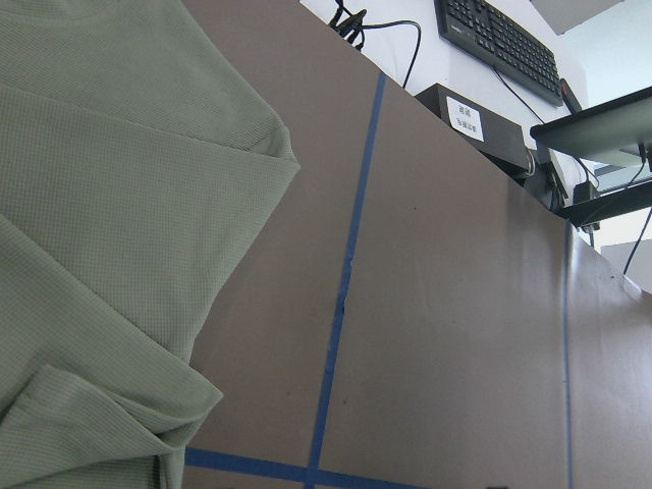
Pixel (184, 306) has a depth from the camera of 302 mm.
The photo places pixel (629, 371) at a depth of 775 mm.
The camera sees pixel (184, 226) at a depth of 318 mm.
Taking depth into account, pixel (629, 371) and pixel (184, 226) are 778 mm apart.
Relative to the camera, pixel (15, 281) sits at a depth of 250 mm.
